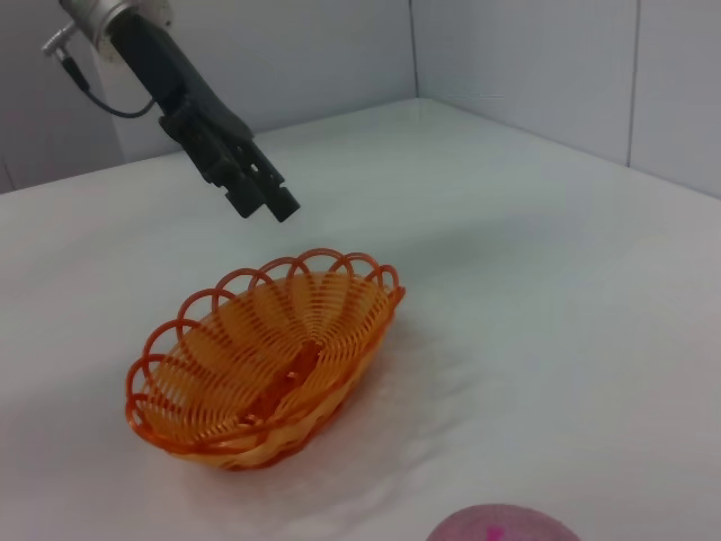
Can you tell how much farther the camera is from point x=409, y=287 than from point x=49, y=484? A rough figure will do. 13 cm
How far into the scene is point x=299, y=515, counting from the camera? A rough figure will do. 30 cm
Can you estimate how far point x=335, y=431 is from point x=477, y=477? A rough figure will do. 8 cm
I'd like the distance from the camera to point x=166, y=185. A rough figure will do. 72 cm
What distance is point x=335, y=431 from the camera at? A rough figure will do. 34 cm
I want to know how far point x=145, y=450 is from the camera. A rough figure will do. 35 cm
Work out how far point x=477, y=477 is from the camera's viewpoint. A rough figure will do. 31 cm
